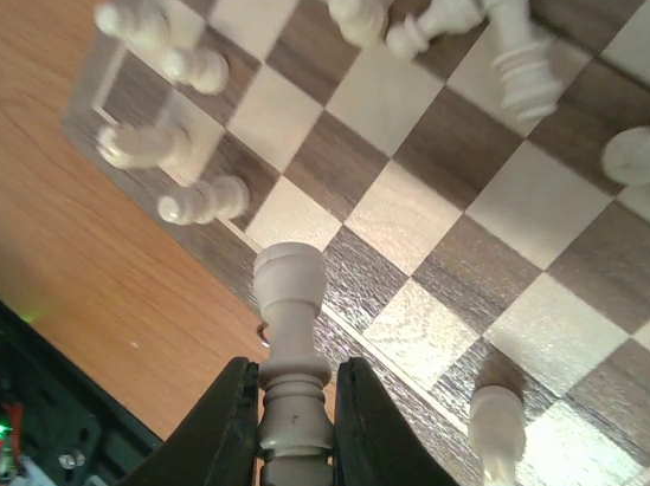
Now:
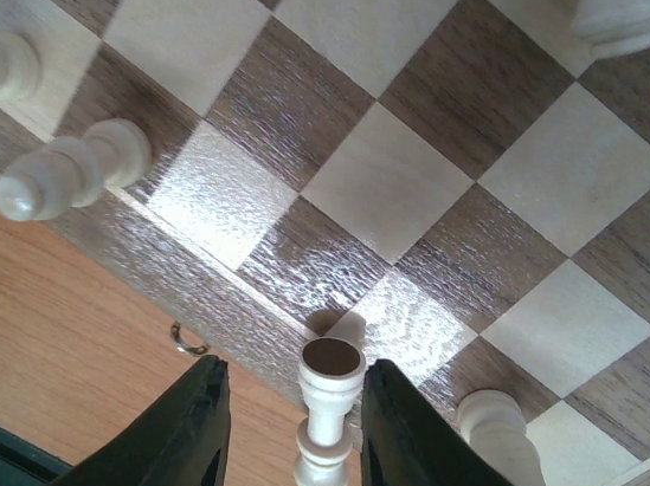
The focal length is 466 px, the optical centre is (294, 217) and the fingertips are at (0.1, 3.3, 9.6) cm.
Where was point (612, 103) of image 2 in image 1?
[553, 154]
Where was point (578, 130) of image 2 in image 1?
[532, 174]
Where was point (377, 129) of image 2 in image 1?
[392, 178]
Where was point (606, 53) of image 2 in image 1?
[521, 118]
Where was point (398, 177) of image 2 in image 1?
[409, 211]
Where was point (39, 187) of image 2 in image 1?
[182, 203]
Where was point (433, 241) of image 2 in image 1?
[438, 258]
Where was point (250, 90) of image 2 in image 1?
[311, 156]
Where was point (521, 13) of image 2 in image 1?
[479, 99]
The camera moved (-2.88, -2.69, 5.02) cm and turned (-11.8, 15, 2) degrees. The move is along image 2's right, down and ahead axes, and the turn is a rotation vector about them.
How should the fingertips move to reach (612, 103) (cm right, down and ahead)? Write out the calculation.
Match in image 1: (553, 154)
Lens distortion: small
Corrected for the turn = (553, 154) rotated by (11.8, -15, -2) degrees = (415, 57)
Parallax in x = 415 - 612 = -197 px
Pixels from centre = 415 - 294 = 121 px
Depth = (focal length * move right - pixels from centre * move ahead) / parallax = (466 * (-2.88) - 121 * 5.02) / (-197) = (-1342.08 - 607.42) / (-197) = -1949.5 / (-197) = 9.9 cm
Right of the camera ≈ 6.9 cm
Down from the camera ≈ -2.5 cm
From the fingertips = (right, down, depth) - fingertips = (6.9, -2.5, 9.9) - (0.1, 3.3, 9.6) = (6.8, -5.8, 0.3) cm
Between the fingers? no
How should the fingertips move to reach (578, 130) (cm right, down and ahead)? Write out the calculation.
Match in image 1: (532, 174)
Lens distortion: small
Corrected for the turn = (532, 174) rotated by (11.8, -15, -2) degrees = (396, 76)
Parallax in x = 396 - 578 = -182 px
Pixels from centre = 396 - 294 = 102 px
Depth = (focal length * move right - pixels from centre * move ahead) / parallax = (466 * (-2.88) - 102 * 5.02) / (-182) = (-1342.08 - 512.04) / (-182) = -1854.12 / (-182) = 10.2 cm
Right of the camera = (x - centre x) * depth / focal length = (578 - 294) * 10.2 / 466 = 6.2 cm
Down from the camera = (y - centre y) * depth / focal length = (130 - 217) * 10.2 / 466 = -1.9 cm
From the fingertips = (right, down, depth) - fingertips = (6.2, -1.9, 10.2) - (0.1, 3.3, 9.6) = (6.1, -5.2, 0.6) cm
Between the fingers? no
